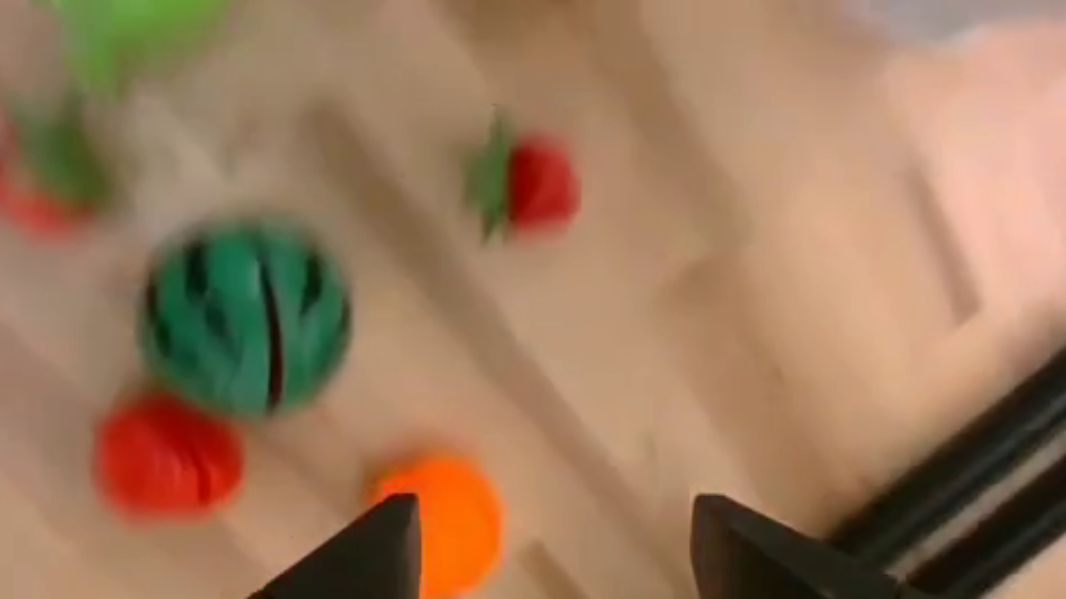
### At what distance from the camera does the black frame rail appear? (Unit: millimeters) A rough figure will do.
338 mm from the camera.

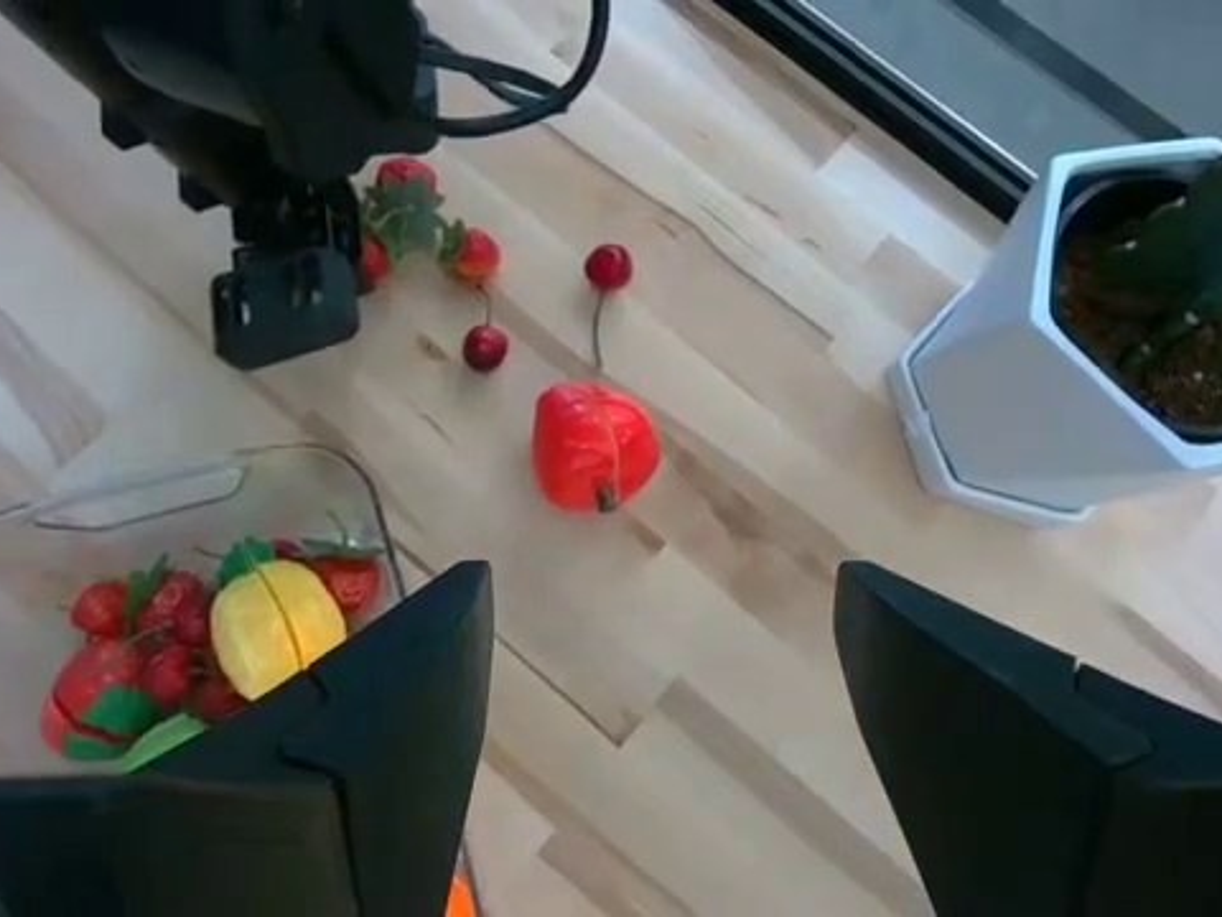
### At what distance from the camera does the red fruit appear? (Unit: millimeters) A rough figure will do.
368 mm from the camera.

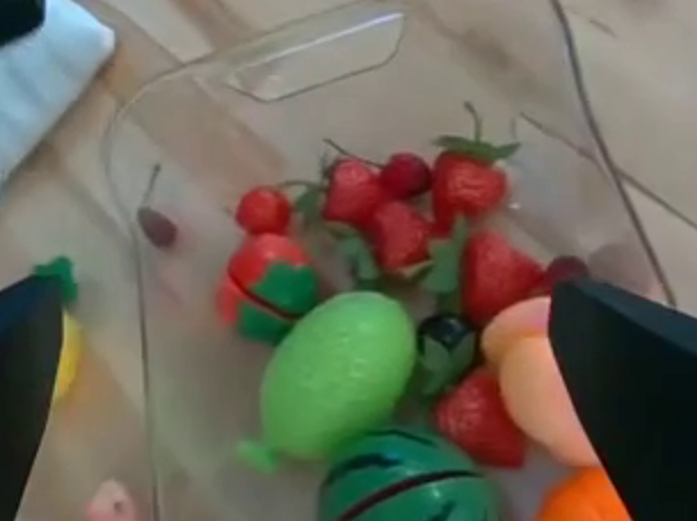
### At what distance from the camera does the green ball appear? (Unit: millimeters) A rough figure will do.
272 mm from the camera.

